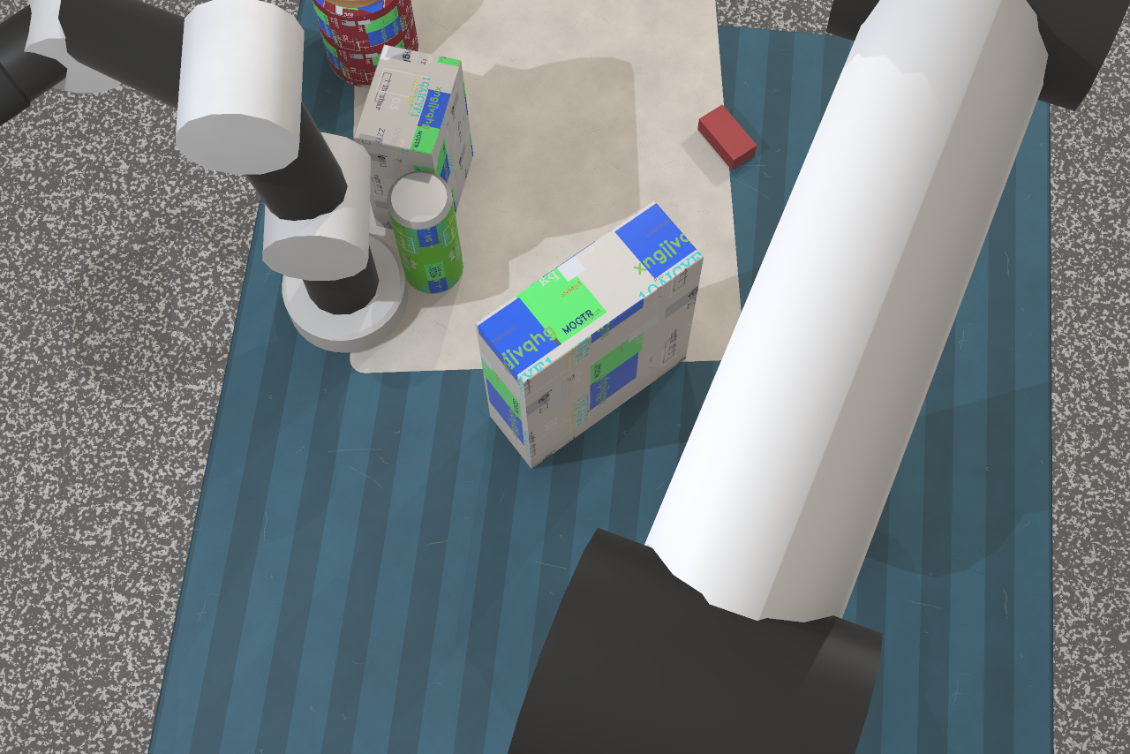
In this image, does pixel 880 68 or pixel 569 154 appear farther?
pixel 569 154

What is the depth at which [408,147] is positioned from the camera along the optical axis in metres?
1.22

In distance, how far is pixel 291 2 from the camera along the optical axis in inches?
96.82

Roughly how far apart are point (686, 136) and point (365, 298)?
0.34 m

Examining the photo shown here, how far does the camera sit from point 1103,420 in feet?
7.19

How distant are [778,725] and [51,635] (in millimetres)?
1742

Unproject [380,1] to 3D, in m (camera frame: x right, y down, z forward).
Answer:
(-0.157, -0.321, 1.309)

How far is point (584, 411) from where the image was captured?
49.35 inches

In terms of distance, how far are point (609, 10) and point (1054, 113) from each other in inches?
46.10

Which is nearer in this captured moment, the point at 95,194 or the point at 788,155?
the point at 788,155

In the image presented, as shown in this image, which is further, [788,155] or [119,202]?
[119,202]

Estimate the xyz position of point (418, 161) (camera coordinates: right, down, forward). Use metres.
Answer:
(-0.119, -0.174, 1.234)

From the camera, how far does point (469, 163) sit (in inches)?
54.51

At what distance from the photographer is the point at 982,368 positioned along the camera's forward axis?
1.32 m

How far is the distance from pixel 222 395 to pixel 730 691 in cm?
84.2

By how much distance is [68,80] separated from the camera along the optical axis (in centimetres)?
123.2

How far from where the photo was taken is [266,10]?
1.00m

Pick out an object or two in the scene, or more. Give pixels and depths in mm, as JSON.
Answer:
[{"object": "box", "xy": [590, 333], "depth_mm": 1111}, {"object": "can", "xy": [425, 230], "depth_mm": 1228}]
